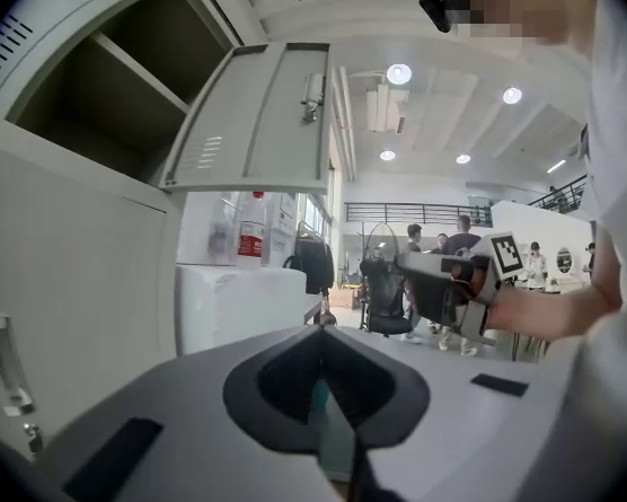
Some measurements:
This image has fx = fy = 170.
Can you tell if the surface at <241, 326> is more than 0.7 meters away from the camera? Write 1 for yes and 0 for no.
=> 0
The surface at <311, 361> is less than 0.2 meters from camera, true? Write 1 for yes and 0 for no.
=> 1
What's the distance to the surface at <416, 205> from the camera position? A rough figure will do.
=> 5.48 meters.
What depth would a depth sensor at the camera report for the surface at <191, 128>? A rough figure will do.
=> 0.23 meters.
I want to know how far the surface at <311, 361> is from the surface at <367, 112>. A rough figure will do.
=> 5.36 meters.
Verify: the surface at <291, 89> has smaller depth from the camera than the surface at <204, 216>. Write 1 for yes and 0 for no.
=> 1
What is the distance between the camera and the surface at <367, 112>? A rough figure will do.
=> 3.63 meters.
